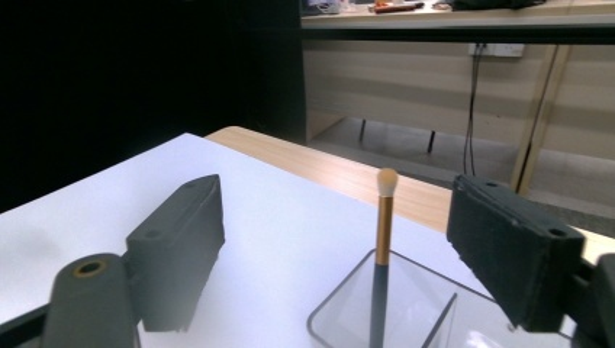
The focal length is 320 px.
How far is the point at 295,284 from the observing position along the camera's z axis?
274 millimetres

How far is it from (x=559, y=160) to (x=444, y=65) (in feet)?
2.428

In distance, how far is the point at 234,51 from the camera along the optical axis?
148.1 cm

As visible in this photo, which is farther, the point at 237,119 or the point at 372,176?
the point at 237,119

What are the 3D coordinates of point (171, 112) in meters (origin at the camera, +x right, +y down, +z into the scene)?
(-0.569, -0.257, 1.324)

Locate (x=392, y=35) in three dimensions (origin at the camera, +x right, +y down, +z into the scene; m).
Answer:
(0.265, -0.429, 0.976)

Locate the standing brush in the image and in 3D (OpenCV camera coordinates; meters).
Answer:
[385, 239], at (0.039, 0.033, 0.157)

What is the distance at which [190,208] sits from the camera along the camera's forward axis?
0.075 m

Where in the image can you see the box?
(406, 311)

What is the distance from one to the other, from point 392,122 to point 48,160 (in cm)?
139.3

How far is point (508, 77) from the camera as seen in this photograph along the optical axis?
116.7cm

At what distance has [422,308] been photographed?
0.150 metres

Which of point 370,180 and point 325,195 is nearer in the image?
point 325,195

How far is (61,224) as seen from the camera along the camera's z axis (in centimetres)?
39.4

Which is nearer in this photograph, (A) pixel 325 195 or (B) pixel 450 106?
(A) pixel 325 195

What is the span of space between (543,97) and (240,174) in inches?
47.38

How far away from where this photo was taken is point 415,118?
4.842 ft

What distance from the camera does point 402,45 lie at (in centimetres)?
135.3

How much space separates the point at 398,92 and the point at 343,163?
43.84 inches
